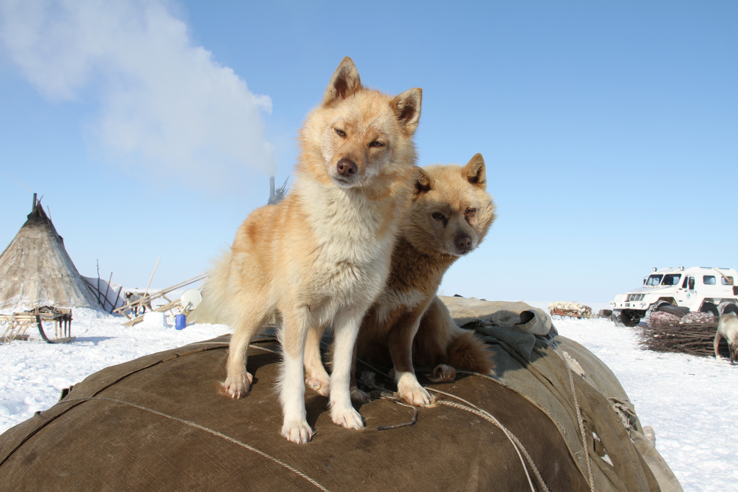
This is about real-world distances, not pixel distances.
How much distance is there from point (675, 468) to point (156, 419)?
5.65 metres

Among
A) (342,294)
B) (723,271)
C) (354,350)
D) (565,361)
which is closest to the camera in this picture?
(342,294)

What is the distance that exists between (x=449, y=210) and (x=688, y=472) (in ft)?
13.9

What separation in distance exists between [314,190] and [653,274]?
2542cm

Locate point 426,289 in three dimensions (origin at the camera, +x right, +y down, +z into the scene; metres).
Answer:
(0.44, 0.33, 3.23)

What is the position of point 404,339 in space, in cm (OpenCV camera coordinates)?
(26, 68, 311)

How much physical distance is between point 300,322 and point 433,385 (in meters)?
1.21

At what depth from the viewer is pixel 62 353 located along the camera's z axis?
9.35 meters

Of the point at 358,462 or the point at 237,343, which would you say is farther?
the point at 237,343

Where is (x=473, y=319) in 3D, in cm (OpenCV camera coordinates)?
(109, 77, 446)

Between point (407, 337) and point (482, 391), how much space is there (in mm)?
625

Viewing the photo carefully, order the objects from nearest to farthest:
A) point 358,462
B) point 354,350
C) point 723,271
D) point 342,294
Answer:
point 358,462 < point 342,294 < point 354,350 < point 723,271

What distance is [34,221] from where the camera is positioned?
20.6m

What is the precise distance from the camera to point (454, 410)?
2641mm

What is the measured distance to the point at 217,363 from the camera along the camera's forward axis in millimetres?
2932

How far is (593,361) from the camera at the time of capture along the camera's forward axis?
190 inches

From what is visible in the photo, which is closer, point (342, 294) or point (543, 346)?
point (342, 294)

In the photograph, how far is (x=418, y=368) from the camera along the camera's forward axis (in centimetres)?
348

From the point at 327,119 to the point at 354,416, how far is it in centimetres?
184

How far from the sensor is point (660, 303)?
66.2 feet

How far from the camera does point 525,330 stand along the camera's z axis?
408 centimetres

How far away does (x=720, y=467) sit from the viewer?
4.90 metres

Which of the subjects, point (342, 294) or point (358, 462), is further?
point (342, 294)
